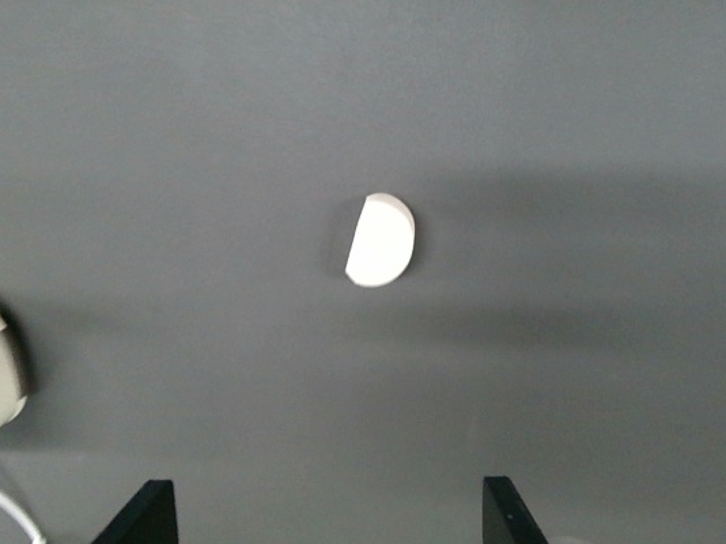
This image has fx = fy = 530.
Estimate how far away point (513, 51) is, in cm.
33.8
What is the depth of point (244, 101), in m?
0.367
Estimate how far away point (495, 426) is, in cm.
45.9
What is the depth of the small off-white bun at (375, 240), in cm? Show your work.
True size ≈ 4.4 cm
Opposite edges: (353, 235), (414, 249)
Apparent size = √((414 - 353)² + (249 - 235)²) = 63 px
Depth = focal length · true size / apparent size = 530 · 4.4 / 63 = 37.0 cm
